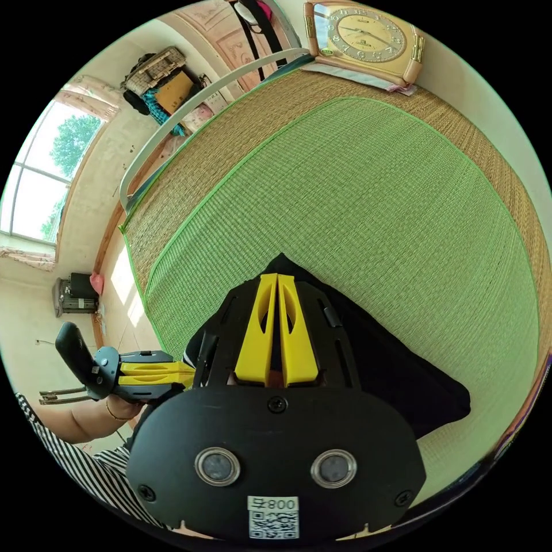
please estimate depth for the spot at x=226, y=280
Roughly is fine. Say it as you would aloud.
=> Ten inches.
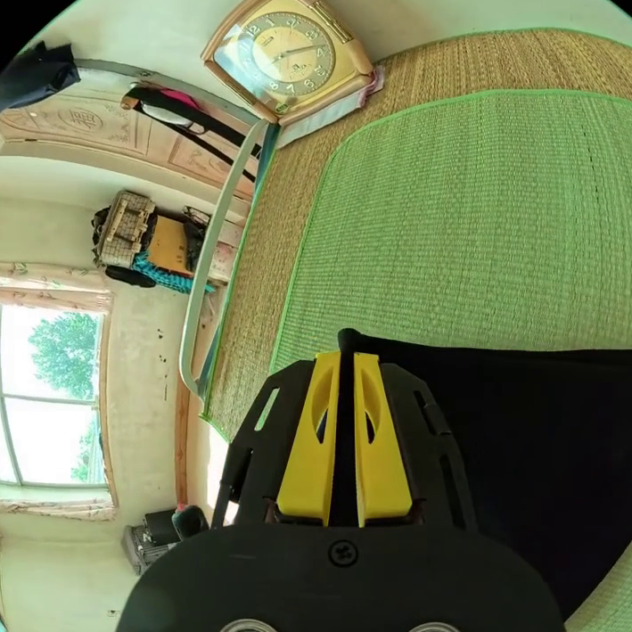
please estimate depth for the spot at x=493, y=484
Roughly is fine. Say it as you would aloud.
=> Seven inches.
